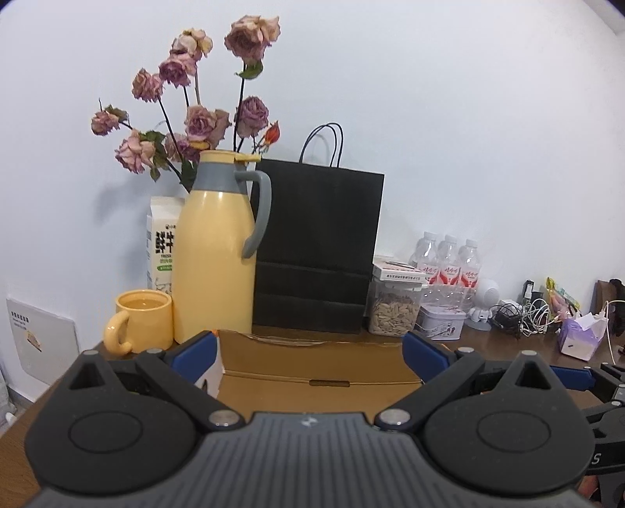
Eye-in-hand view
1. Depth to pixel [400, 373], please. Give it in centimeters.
roughly 40.2 centimeters
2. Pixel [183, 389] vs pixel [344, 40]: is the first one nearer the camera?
yes
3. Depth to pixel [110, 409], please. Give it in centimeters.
roughly 5.1 centimeters
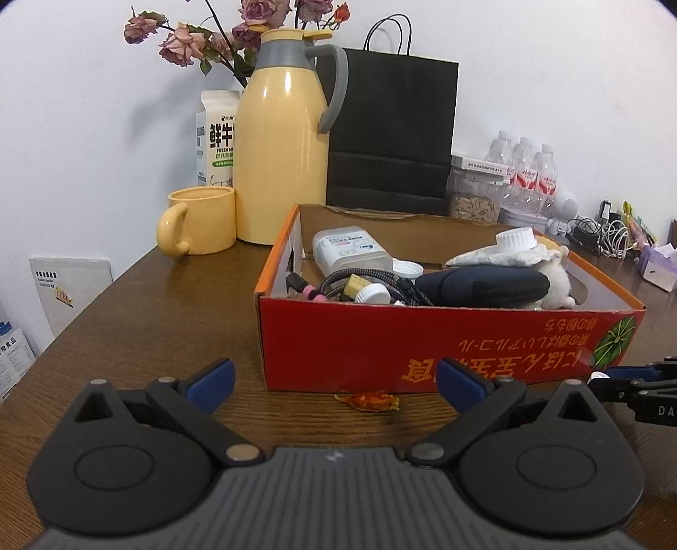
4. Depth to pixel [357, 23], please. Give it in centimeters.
roughly 49.1 centimeters
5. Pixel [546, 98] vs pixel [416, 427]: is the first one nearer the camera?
no
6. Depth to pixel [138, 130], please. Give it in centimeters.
roughly 57.3 centimeters
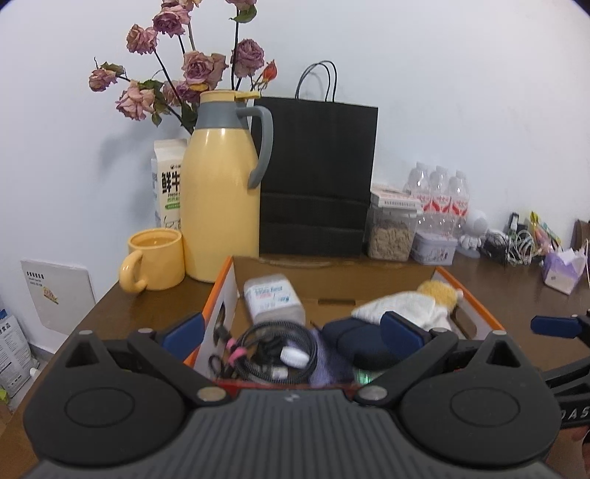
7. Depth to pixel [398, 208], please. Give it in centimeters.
roughly 52.9 centimeters
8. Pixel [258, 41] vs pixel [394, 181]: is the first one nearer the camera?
yes
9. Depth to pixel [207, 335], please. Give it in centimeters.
roughly 24.4 centimeters
